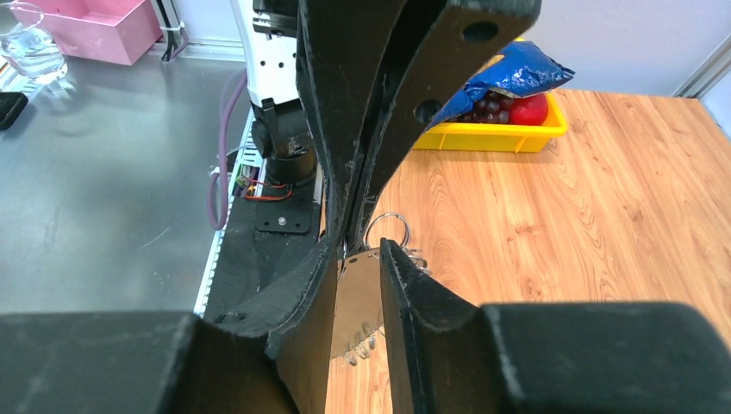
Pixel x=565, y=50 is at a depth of 69.4 centimeters.
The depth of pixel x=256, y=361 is 4.9 centimeters.
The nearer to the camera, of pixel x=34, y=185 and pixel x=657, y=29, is pixel x=34, y=185.
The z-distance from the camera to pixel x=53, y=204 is 47.6 centimeters.
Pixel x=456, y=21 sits 7.7 centimeters from the camera.
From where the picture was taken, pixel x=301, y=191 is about 50.7 centimeters away.
